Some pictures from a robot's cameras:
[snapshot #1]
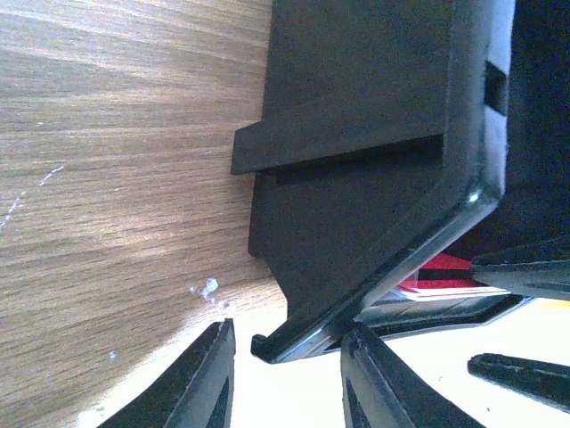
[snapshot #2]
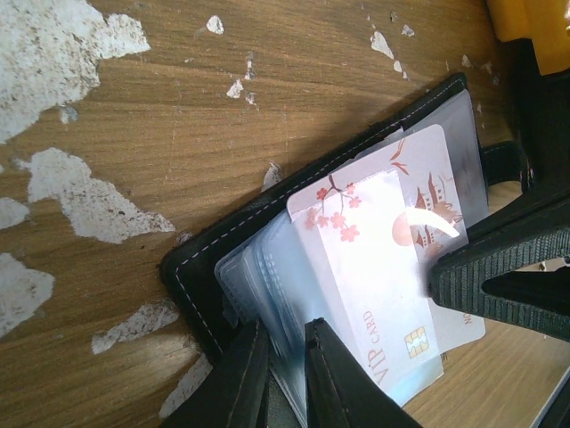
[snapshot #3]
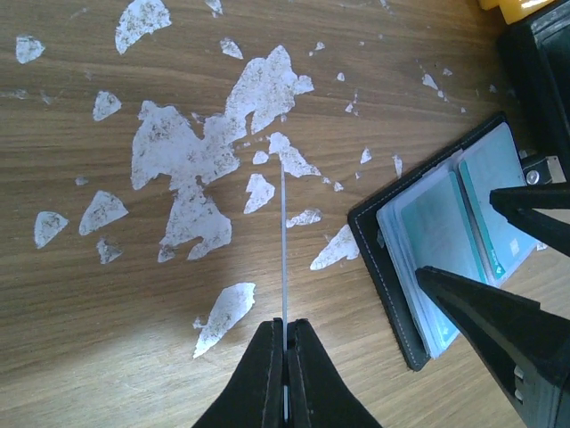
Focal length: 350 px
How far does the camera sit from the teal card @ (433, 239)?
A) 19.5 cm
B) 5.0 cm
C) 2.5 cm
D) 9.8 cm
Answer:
A)
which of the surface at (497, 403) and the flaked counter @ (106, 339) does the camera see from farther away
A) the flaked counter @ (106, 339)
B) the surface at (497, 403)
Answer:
B)
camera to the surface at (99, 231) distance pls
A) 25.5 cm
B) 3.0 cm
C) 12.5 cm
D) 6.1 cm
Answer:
C)
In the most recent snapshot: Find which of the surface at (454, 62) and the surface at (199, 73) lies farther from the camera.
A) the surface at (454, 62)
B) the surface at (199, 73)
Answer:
A)
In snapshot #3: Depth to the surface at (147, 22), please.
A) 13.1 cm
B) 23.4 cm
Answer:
A)
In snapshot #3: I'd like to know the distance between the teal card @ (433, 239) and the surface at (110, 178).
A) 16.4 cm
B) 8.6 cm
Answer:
A)
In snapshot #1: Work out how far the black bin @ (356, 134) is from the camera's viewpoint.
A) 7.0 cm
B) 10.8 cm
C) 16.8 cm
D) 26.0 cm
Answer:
A)
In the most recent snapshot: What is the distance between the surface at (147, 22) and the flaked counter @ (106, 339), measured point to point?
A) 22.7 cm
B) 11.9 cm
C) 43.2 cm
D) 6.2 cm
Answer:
B)
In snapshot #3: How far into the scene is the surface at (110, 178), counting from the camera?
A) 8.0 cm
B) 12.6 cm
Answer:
B)
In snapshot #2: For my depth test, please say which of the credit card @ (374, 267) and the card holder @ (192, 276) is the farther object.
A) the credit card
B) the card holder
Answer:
A)
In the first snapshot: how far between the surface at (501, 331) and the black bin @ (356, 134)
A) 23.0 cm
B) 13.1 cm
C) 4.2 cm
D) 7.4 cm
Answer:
A)
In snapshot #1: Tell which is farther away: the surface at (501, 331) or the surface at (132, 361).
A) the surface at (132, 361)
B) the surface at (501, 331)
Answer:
B)
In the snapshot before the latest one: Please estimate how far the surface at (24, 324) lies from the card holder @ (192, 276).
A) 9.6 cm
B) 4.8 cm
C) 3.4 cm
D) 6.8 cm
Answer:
C)
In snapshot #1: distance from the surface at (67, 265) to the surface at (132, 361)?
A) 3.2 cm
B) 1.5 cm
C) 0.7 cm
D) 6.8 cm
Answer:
A)
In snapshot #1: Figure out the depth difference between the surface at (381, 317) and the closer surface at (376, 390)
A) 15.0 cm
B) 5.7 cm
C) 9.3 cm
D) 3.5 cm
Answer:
D)
